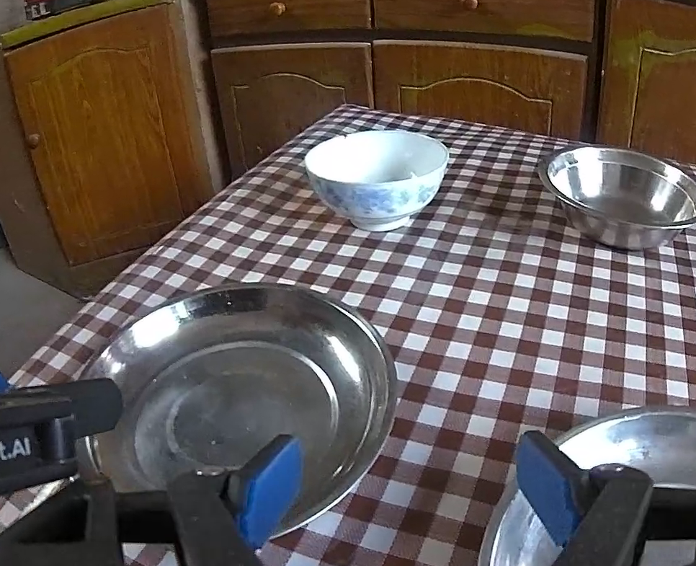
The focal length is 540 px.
What's the distance from my viewpoint to the spot at pixel (x=480, y=427)?
[A] 303 mm
[B] 139 mm
[A]
I want to know how far the spot at pixel (x=619, y=363) is from the camera.
[A] 325 mm
[B] 197 mm
[C] 73 mm
[D] 120 mm
[A]
Roughly how far is the spot at pixel (x=78, y=284) from the spot at pixel (x=256, y=272) in the actual scene?
[A] 3731 mm
[B] 497 mm
[C] 1906 mm
[D] 973 mm
[D]
